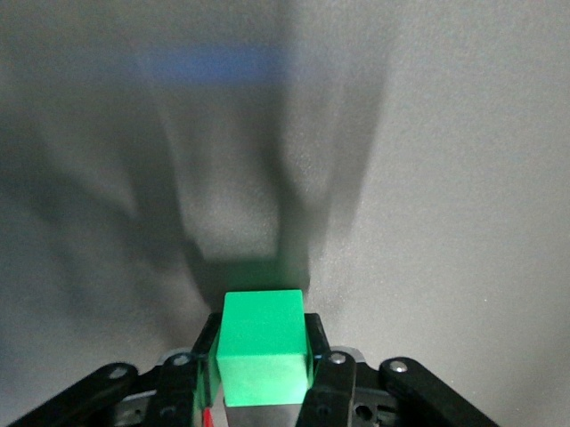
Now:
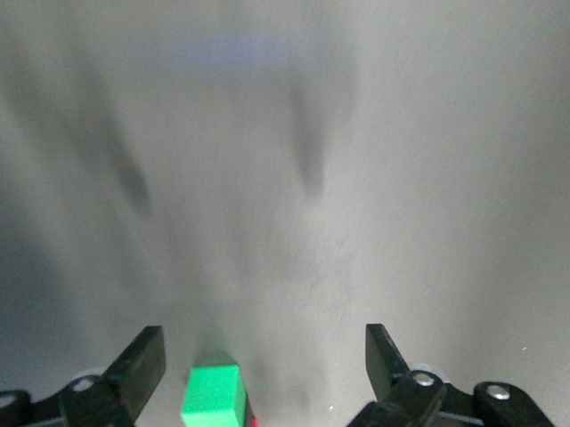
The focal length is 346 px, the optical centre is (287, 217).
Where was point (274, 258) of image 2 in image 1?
[372, 154]
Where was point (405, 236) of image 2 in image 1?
out of view
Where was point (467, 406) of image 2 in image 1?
on the gripper
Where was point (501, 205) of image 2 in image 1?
out of view
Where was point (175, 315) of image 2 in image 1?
[196, 239]
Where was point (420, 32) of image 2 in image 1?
out of view
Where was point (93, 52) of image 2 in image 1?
out of view
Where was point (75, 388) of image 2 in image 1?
on the gripper
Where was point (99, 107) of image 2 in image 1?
out of view
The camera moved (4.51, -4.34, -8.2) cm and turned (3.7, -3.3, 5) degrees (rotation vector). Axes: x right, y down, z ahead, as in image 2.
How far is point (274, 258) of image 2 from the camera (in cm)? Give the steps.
Same point in image 1: (372, 154)
Lens distortion: small
Without the rotation = (372, 154) rotated by (-3.7, 3.3, -5) degrees = (388, 168)
Parallax in x = 388 - 274 = 114 px
Pixels from centre = 388 - 287 = 101 px
Depth = (focal length * move right - pixels from centre * move ahead) / parallax = (346 * 4.51 - 101 * (-8.2)) / 114 = (1560.46 - (-828.2)) / 114 = 2388.66 / 114 = 21.0 cm
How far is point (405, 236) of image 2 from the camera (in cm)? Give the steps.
Same point in image 1: out of view, so can't triangulate
Estimated depth ~ 20.9 cm
